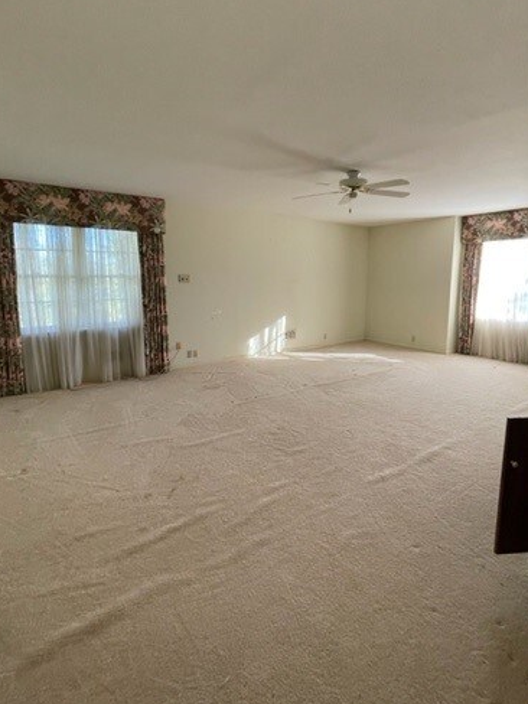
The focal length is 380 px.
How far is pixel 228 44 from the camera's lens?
1.62 metres

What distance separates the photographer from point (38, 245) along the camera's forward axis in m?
4.25

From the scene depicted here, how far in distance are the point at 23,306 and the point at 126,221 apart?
1523mm

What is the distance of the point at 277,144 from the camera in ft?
9.29

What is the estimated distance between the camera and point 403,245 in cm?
689

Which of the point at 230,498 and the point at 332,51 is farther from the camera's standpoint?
the point at 230,498

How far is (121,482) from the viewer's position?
102 inches

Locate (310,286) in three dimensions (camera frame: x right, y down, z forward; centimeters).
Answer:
(85, -120, 685)

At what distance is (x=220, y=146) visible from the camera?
9.43ft

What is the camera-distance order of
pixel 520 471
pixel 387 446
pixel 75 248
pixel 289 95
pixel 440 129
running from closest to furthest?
pixel 520 471
pixel 289 95
pixel 440 129
pixel 387 446
pixel 75 248

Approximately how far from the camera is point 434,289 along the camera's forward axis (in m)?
6.48

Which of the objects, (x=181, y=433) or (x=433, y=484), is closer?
(x=433, y=484)

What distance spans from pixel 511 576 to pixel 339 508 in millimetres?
857

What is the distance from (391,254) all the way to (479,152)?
169 inches

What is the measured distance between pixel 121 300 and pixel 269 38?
3829mm

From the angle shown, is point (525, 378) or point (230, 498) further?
point (525, 378)

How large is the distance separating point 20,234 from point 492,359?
6.68 meters

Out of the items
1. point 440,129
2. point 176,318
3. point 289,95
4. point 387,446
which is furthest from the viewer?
point 176,318

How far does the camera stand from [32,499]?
95.0 inches

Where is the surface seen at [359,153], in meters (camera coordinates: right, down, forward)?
(0.78, -1.62, 3.02)

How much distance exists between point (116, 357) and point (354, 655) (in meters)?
4.28

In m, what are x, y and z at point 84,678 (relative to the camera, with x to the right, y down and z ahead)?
(-0.61, 1.10, 1.39)

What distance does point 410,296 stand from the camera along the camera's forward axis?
6906 mm
